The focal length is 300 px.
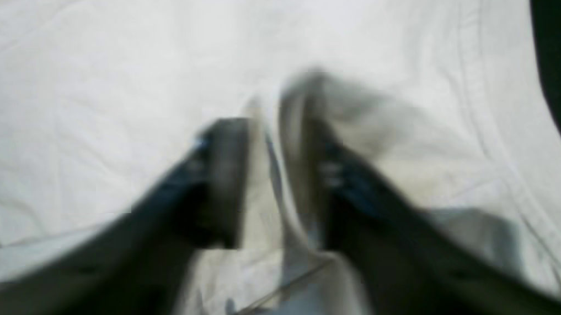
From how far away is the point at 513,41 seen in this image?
0.141 meters

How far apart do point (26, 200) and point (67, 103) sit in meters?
0.096

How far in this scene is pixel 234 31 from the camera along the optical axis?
196 millimetres

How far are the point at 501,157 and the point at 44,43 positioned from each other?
354mm

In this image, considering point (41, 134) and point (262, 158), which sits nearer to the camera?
point (262, 158)

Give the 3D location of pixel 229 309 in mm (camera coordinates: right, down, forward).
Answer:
(-28, 83, 162)

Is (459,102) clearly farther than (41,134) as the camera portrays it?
No

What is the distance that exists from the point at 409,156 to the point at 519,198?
49 millimetres

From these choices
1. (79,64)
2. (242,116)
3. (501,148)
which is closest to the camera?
(501,148)

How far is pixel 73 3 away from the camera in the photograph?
25.9 cm

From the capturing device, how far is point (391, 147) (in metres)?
0.155

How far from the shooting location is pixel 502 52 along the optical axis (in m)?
0.142

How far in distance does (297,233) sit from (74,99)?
222 mm

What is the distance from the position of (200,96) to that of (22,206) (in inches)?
8.08

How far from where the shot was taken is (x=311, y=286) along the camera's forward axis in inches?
5.80

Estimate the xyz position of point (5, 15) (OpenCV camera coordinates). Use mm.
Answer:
(-276, -142, 296)

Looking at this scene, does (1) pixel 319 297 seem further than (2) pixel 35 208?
No

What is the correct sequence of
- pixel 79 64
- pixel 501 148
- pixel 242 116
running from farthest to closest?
pixel 79 64, pixel 242 116, pixel 501 148

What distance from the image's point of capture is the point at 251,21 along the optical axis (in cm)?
19.2

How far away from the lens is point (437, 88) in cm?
15.1

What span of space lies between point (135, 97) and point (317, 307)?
0.619 ft

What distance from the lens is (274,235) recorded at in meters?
0.157

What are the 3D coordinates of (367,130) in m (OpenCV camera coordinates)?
(0.043, -0.013, 0.152)
